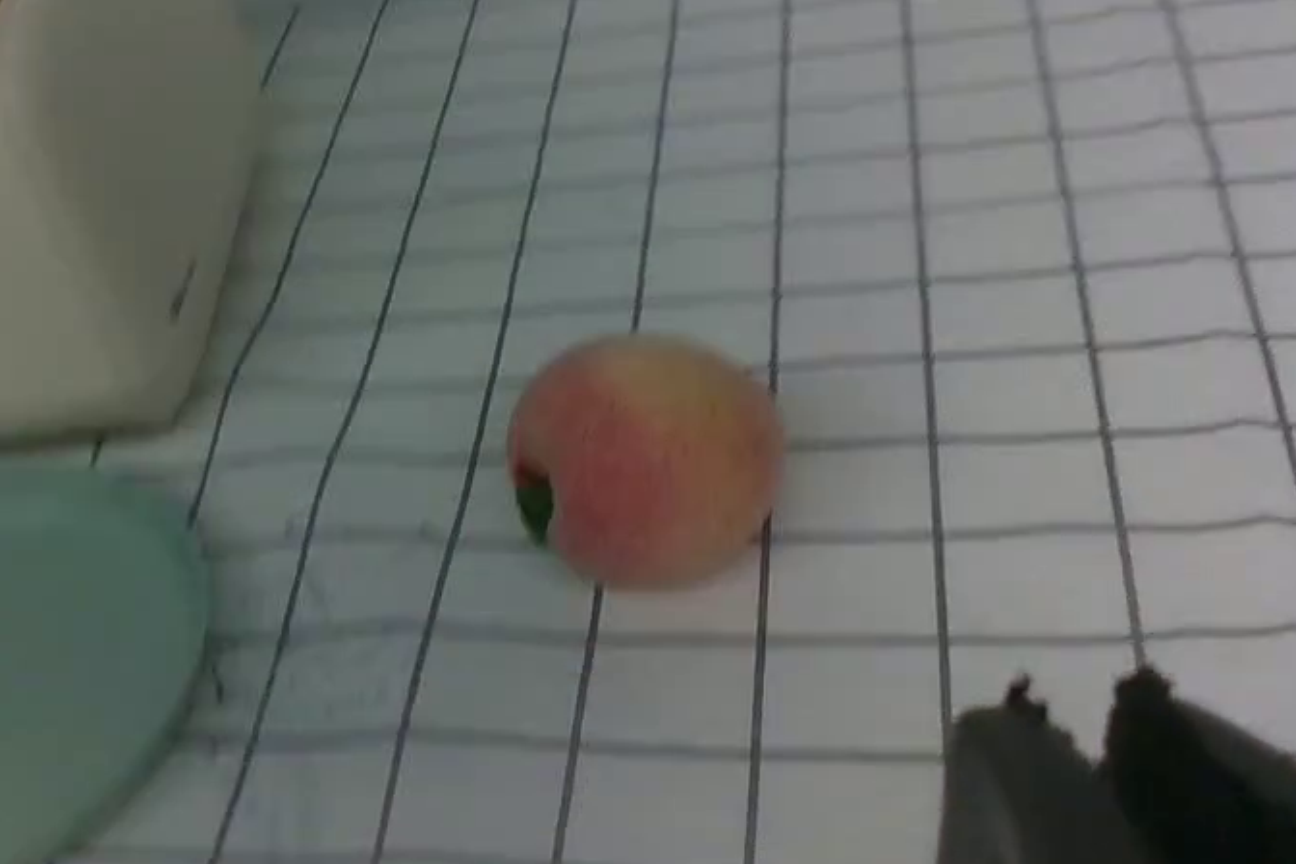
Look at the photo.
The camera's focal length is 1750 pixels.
The real-world width of the peach is close to 7.5 cm.
